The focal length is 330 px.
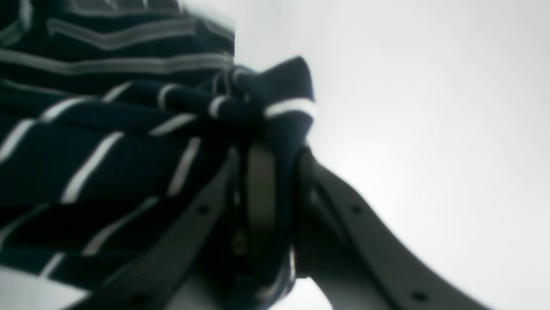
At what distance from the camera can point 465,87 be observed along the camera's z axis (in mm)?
360

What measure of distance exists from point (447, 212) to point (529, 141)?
0.473ft

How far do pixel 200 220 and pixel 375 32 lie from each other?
1.010 ft

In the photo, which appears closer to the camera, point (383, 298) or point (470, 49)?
point (383, 298)

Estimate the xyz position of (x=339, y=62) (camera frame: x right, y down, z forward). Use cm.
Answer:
(6.0, -8.5, 31.6)

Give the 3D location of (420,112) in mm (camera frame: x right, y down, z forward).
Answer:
(149, -42, 340)

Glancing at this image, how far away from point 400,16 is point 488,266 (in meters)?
0.28

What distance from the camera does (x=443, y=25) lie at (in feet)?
1.18

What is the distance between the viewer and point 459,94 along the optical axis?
35.6 cm

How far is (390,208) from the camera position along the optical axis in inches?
12.44

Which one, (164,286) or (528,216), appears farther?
(528,216)

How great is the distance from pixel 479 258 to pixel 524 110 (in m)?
0.18

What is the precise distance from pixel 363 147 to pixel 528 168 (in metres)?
0.22

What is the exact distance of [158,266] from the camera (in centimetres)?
6.5

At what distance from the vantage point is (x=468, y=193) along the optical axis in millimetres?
347

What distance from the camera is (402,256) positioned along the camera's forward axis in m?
0.07

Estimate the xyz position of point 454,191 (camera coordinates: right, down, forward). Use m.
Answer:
(0.188, 0.038, 0.343)

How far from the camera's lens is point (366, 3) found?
33.2 centimetres

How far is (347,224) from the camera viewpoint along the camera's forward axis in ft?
0.25

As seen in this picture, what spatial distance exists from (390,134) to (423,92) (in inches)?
2.38
